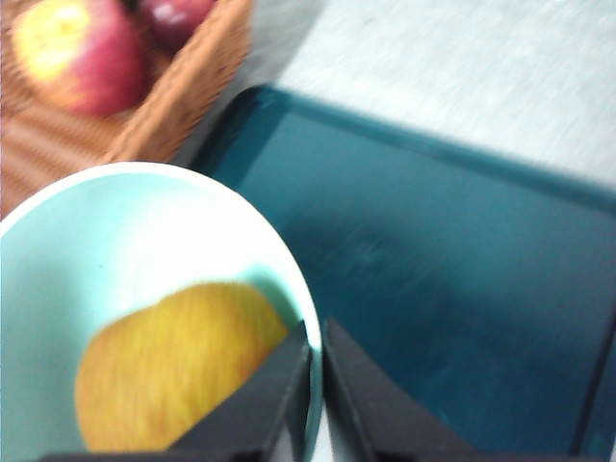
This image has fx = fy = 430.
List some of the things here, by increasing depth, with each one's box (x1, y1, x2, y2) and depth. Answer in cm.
1. yellow fruit: [75, 283, 287, 451]; 12.0 cm
2. dark teal tray: [192, 88, 616, 455]; 22.6 cm
3. red apple: [13, 0, 148, 116]; 26.0 cm
4. brown wicker basket: [1, 0, 252, 217]; 31.8 cm

